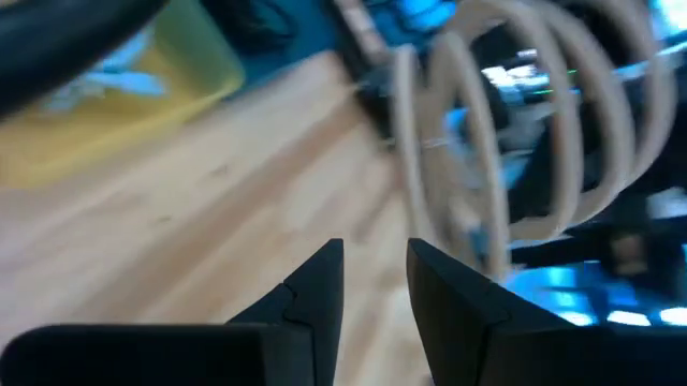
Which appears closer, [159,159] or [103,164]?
[103,164]

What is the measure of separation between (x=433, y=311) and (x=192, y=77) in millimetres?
341

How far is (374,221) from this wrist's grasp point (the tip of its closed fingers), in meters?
0.411

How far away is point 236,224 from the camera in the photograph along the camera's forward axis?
34.5 centimetres

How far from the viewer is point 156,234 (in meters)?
0.286

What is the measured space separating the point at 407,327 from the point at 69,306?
0.404 m

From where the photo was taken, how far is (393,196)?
1.911 feet

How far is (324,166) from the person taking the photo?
0.473m

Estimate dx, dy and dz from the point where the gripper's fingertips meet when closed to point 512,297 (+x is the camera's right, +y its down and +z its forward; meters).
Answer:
(0.023, 0.001, -0.042)

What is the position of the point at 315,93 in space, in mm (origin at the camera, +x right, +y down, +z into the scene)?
(-45, -150, 504)

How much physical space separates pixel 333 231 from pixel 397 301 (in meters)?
0.152

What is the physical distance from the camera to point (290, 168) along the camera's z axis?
1.386ft

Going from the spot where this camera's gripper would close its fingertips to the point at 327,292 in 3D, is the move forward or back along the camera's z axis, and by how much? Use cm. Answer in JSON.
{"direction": "back", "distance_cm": 3.9}

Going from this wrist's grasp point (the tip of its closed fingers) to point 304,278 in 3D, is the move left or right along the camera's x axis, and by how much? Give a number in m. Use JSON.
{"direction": "left", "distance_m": 0.019}

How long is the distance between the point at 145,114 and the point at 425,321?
1.032ft

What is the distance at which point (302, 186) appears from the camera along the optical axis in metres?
0.430

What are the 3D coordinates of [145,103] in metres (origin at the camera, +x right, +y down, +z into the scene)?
(-0.180, -0.084, 0.311)

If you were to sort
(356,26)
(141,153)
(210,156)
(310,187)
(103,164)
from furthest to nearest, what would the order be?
(356,26) → (310,187) → (210,156) → (141,153) → (103,164)

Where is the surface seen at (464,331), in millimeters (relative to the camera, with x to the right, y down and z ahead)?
(23, 26, 67)

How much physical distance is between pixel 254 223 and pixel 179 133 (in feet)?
0.371

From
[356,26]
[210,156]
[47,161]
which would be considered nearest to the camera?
[47,161]

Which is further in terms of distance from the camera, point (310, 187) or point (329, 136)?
point (329, 136)

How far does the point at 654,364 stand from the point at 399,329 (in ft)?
1.593

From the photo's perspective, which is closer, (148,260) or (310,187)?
(148,260)

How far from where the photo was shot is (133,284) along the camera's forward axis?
0.263 m

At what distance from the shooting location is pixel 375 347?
1.444ft

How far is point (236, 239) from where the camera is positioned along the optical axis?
340mm
